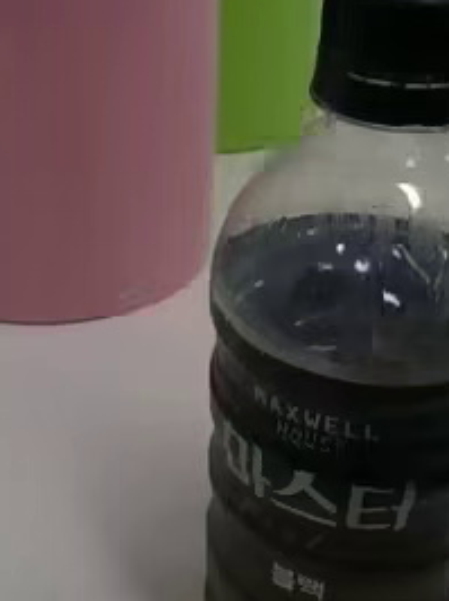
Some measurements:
depth reading for the black cap (cm) ... 14.5
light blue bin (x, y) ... Not in frame
the pink bin at [28, 3] depth (from camera) (cm) ... 31.4
deeper object, the bottle at [366, 362] vs point [271, 93] ... point [271, 93]
